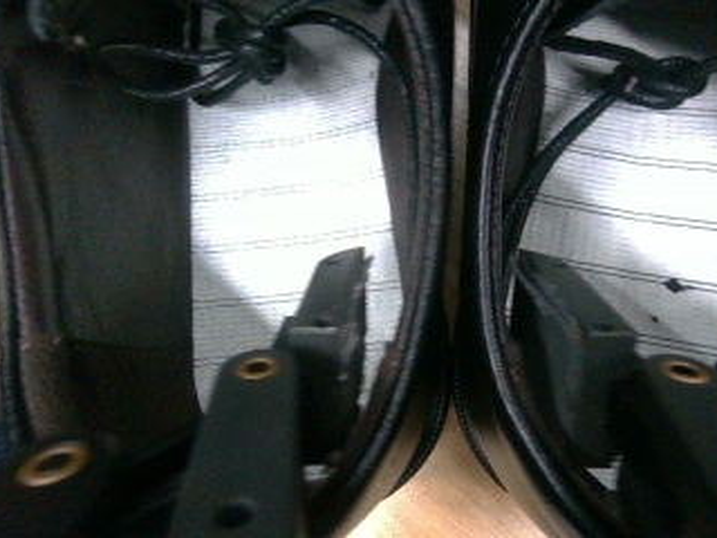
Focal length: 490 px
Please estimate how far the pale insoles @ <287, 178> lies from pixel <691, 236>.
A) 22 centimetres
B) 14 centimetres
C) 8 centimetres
B
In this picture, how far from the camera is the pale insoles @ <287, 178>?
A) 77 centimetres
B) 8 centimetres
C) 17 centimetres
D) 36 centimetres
C
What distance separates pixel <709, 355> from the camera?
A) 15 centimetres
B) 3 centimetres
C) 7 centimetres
A
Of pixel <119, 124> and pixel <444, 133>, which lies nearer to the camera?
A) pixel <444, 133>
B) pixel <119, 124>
A
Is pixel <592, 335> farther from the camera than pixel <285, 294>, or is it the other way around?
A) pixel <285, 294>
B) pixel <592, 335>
A
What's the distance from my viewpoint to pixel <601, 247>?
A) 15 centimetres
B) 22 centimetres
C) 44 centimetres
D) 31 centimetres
A
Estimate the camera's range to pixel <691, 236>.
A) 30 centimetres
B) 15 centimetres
B
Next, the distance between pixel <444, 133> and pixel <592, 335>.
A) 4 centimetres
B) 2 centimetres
A
